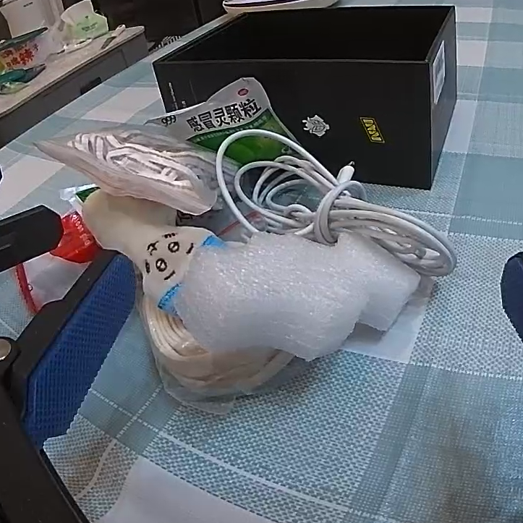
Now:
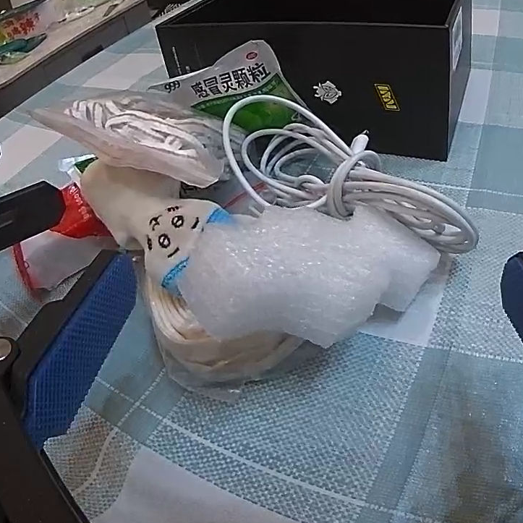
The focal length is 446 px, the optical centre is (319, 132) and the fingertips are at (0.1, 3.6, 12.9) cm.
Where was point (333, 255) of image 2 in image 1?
[316, 277]
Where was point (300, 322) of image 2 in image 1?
[286, 338]
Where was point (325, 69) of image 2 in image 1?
[314, 104]
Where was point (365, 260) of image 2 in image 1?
[346, 282]
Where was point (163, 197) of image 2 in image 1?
[160, 224]
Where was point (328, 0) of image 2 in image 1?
[315, 38]
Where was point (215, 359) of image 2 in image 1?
[209, 375]
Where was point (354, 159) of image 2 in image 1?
[339, 189]
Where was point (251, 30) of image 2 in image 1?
[242, 68]
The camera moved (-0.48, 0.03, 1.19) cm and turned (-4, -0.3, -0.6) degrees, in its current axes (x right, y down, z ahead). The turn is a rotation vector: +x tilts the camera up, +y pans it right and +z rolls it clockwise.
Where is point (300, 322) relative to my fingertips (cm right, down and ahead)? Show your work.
In image 1: (286, 338)
Lens distortion: too large to triangulate
Depth by eye ≈ 11.0 cm
Right of the camera ≈ -0.5 cm
Down from the camera ≈ 5.0 cm
From the fingertips = (right, down, depth) − fingertips = (-0.5, 5.0, 11.0) − (0.1, 3.6, 12.9) = (-0.6, 1.4, -1.9) cm
Between the fingers? yes
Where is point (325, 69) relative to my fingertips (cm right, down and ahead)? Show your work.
In image 1: (314, 104)
Lens distortion: small
Without the rotation = (314, 104) rotated by (4, 0.3, 0.6) degrees = (317, 73)
Disparity in x = 317 − 325 = -8 px, too small to triangulate
Depth by eye ≈ 22.9 cm
Right of the camera = (x − centre x) × depth / focal length = (325 − 319) × 22.9 / 446 = 0.3 cm
Down from the camera = (y − centre y) × depth / focal length = (69 − 132) × 22.9 / 446 = -3.2 cm
From the fingertips = (right, down, depth) − fingertips = (0.3, -3.2, 22.9) − (0.1, 3.6, 12.9) = (0.2, -6.8, 10.0) cm
Between the fingers? no
